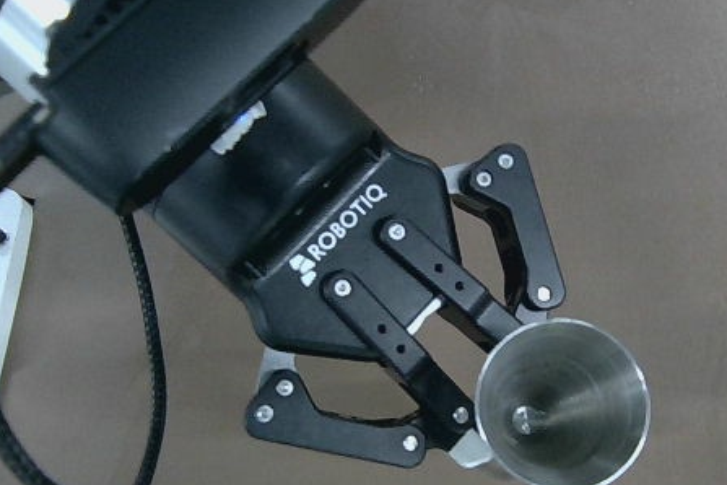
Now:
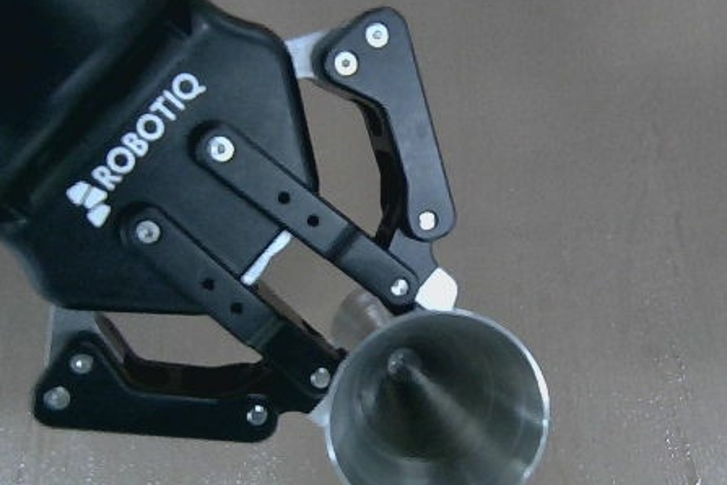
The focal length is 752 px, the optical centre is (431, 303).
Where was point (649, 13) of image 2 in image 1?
[715, 213]
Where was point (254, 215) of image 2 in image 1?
[417, 282]
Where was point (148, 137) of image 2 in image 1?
[347, 226]
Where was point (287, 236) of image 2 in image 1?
[439, 300]
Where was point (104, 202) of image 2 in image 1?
[313, 269]
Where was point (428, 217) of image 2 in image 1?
[544, 291]
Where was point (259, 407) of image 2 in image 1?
[412, 437]
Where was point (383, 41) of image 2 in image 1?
[509, 165]
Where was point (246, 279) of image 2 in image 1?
[409, 329]
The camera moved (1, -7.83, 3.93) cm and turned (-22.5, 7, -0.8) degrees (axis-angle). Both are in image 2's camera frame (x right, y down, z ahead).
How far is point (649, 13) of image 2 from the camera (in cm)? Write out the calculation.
Same point in image 1: (715, 213)
Lens distortion: small
Without the rotation = (715, 213) rotated by (22.5, -7, 0.8) degrees = (647, -105)
Parallax in y = -105 - 13 = -118 px
Pixels from centre = -105 - 303 = -408 px
Depth = (focal length * move down - pixels from centre * move ahead) / parallax = (752 * (-7.83) - (-408) * 3.93) / (-118) = (-5888.16 - (-1603.44)) / (-118) = -4284.72 / (-118) = 36.3 cm
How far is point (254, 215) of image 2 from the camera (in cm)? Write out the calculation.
Same point in image 1: (417, 282)
Lens distortion: small
Without the rotation = (417, 282) rotated by (22.5, -7, 0.8) degrees = (320, -37)
Parallax in y = -37 - 215 = -252 px
Pixels from centre = -37 - 303 = -340 px
Depth = (focal length * move down - pixels from centre * move ahead) / parallax = (752 * (-7.83) - (-340) * 3.93) / (-252) = (-5888.16 - (-1336.2)) / (-252) = -4551.96 / (-252) = 18.1 cm
